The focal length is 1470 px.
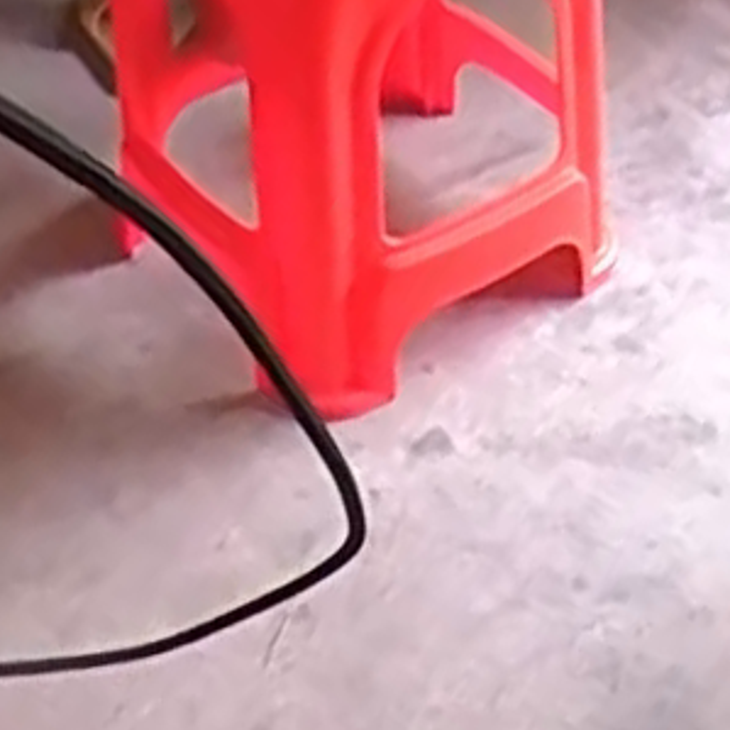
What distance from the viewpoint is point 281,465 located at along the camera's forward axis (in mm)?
1289

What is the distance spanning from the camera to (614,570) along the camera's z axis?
1.23m

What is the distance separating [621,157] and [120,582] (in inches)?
32.42

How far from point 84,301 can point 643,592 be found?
0.68 m

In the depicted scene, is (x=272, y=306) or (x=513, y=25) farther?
(x=513, y=25)

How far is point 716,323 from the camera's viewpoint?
1.47m

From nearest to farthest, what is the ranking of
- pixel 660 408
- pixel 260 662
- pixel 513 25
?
pixel 260 662 → pixel 660 408 → pixel 513 25

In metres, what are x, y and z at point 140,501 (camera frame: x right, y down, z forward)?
(-0.198, 0.121, 1.321)

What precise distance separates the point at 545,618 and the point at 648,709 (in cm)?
11.2

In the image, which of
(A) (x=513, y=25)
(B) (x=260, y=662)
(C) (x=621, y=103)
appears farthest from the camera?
(C) (x=621, y=103)

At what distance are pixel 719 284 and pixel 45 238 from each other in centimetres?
73.0

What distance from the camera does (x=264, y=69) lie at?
4.026 feet

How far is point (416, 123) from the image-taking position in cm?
175.5

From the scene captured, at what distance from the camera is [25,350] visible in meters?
1.52

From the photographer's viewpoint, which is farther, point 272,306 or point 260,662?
point 272,306

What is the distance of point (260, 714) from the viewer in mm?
1138

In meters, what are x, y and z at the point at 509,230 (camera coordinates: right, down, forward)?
(0.135, -0.126, 1.366)

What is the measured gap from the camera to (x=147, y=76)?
58.25 inches

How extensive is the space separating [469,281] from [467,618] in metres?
0.34

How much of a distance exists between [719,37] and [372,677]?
1024mm

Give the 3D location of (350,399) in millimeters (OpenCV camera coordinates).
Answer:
(-13, 31, 1354)

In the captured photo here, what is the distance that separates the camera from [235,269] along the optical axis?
135.4cm
